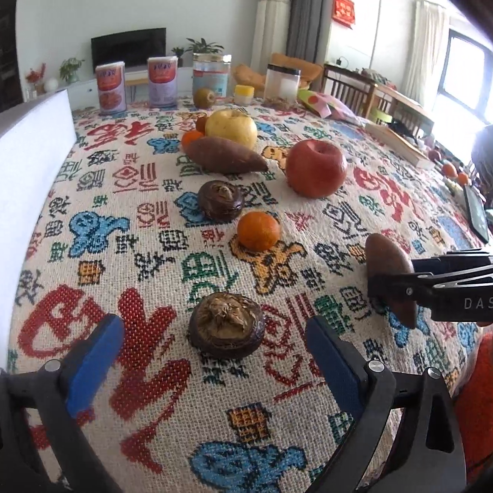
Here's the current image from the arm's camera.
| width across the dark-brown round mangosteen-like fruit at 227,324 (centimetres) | 4.1 |
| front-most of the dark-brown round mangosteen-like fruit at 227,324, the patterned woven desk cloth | dark-brown round mangosteen-like fruit |
